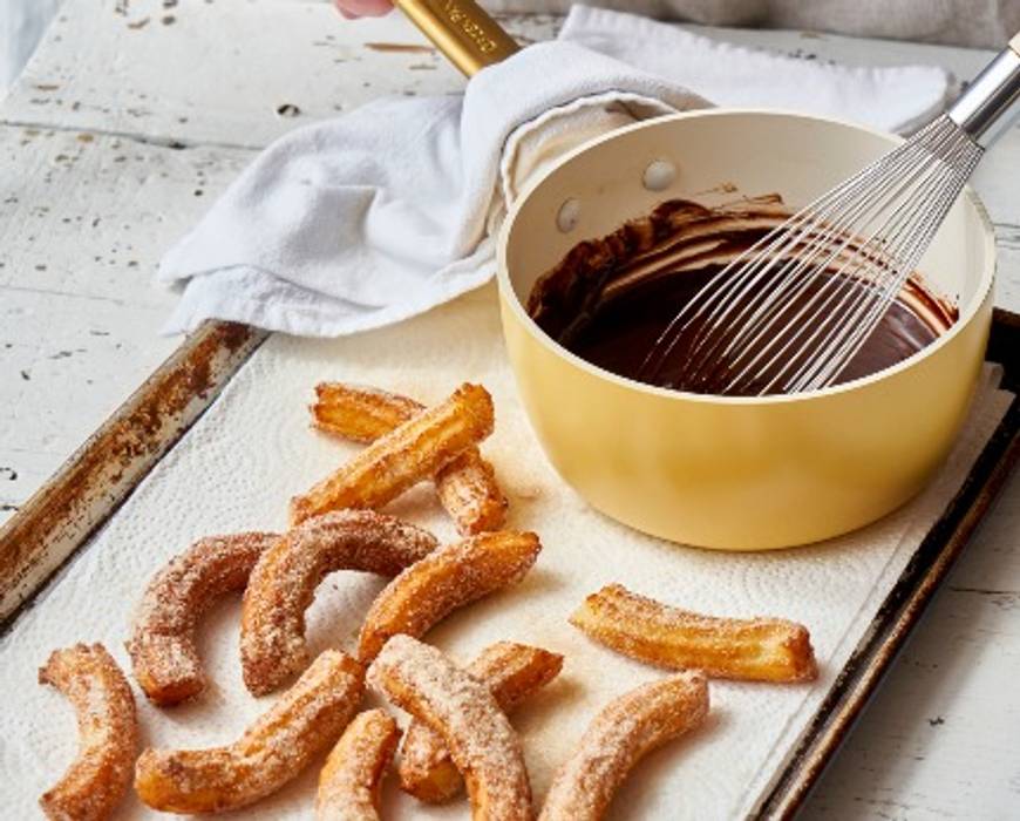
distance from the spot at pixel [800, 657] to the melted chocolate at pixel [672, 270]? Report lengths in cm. 19.4 cm
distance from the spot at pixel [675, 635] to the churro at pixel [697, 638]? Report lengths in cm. 0.7 cm
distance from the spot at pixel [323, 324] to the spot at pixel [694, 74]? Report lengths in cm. 22.6 cm
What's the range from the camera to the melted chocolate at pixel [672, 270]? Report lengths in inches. 45.0 in
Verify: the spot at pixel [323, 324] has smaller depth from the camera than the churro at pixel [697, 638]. No
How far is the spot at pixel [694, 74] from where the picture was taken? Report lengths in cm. 131.0 cm
